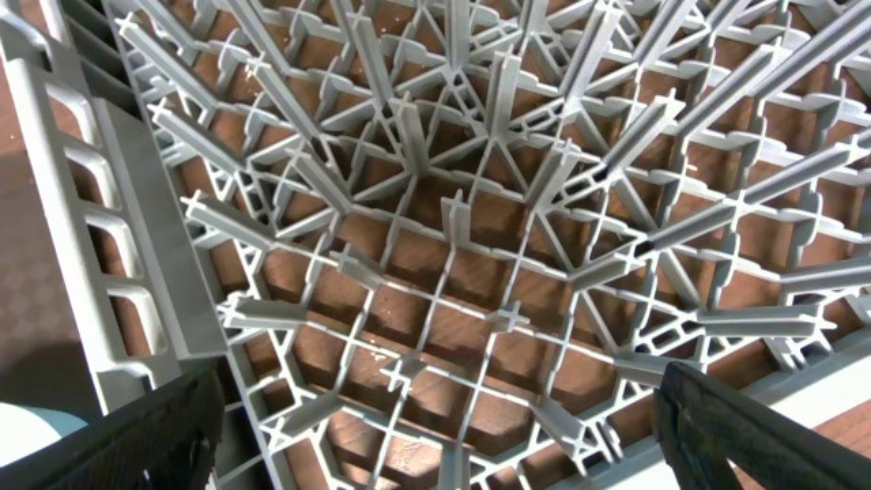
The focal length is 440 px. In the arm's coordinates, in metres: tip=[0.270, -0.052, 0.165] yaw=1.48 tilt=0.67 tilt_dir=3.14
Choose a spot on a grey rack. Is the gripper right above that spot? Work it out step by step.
Grey rack: pixel (410, 204)
Spot straight below the gripper: (452, 371)
Offset right in the picture ≈ -0.025 m
Offset up in the picture ≈ 0.102 m
Picture right, in the arm's axes = (cos(yaw), sin(yaw)) = (cos(1.48), sin(1.48)) = (0.091, 0.996)
Picture up, in the arm's axes = (-sin(yaw), cos(yaw)) = (-0.996, 0.091)
Move = offset right × picture right + offset up × picture up = -0.025 × (0.091, 0.996) + 0.102 × (-0.996, 0.091) = (-0.104, -0.016) m
New position = tip + move = (0.270, -0.052) + (-0.104, -0.016) = (0.166, -0.068) m
Distance to move = √((-0.104)² + (-0.016)²) = 0.105 m
Lined up (within 0.02 m)? 0.105 ≥ 0.02, so no
